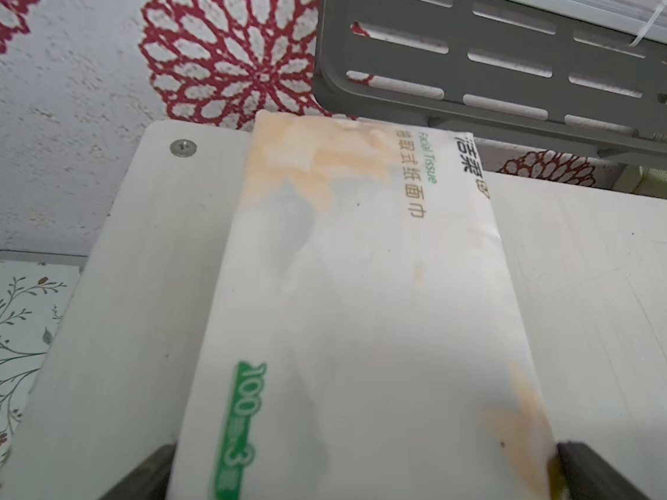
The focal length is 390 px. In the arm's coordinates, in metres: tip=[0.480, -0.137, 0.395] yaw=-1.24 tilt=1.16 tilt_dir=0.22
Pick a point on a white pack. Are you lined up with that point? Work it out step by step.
White pack: pixel (364, 288)
Spot straight below the gripper: (382, 464)
Error right in the picture: about -0.010 m
Error up in the picture: about 0.033 m
Picture right, in the arm's axes = (cos(yaw), sin(yaw)) = (cos(-1.24), sin(-1.24)) = (0.325, -0.946)
Picture up, in the arm's axes = (-sin(yaw), cos(yaw)) = (0.946, 0.325)
Move = error right * picture right + error up * picture up = -0.010 * (0.325, -0.946) + 0.033 * (0.946, 0.325) = (0.028, 0.020) m
Target = tip + move = (0.480, -0.137) + (0.028, 0.020) = (0.508, -0.117) m
Distance to move = sqrt(0.028^2 + 0.020^2) = 0.034 m
Lined up (within 0.02 m)? 0.034 >= 0.02, so no
